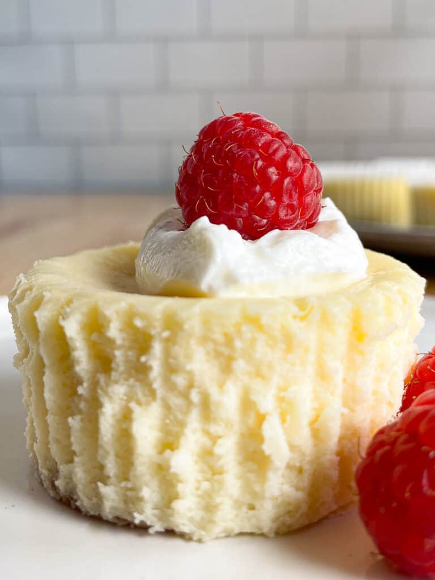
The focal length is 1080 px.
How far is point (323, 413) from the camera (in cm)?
16.9
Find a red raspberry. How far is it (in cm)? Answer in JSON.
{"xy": [249, 177], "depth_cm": 17.6}
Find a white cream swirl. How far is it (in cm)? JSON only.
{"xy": [248, 259], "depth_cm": 16.9}
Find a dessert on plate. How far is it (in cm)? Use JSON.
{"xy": [218, 351], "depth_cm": 16.2}
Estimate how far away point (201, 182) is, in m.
0.179
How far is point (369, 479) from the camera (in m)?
0.159
